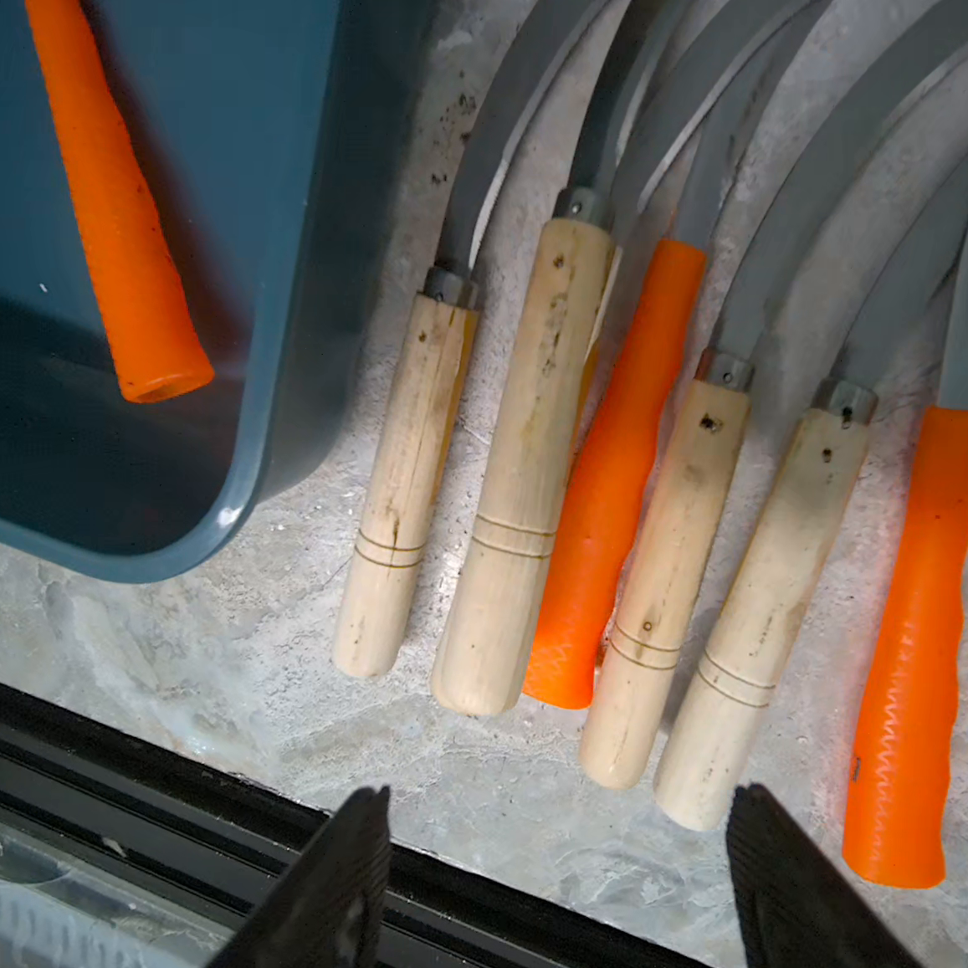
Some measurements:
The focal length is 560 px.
### If I rotate the picture 270 degrees clockwise, is the gripper below or above the orange tapered sickle handle at (161, 364)?
Above

### If the image were displayed upside down on a monitor, which of the orange tapered sickle handle at (161, 364) or the pale wooden handle at (759, 622) would a viewer see further down the screen?
The orange tapered sickle handle

### Which of the orange tapered sickle handle at (161, 364) or the pale wooden handle at (759, 622) does not have the other one to its right, from the camera's view?
The pale wooden handle

### If someone wants the gripper to back off from the pale wooden handle at (759, 622), which way, right or left, should they move it in the camera's view?
Left

